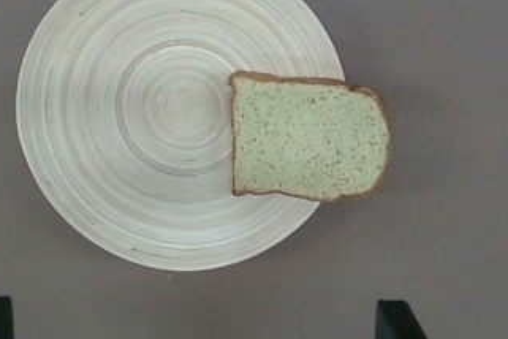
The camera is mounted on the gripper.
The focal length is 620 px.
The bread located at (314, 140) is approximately 138 millimeters in width.
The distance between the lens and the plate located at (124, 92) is 571 millimeters.
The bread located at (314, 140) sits 537 millimeters from the camera.
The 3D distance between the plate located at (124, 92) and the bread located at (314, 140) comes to 180 millimeters.
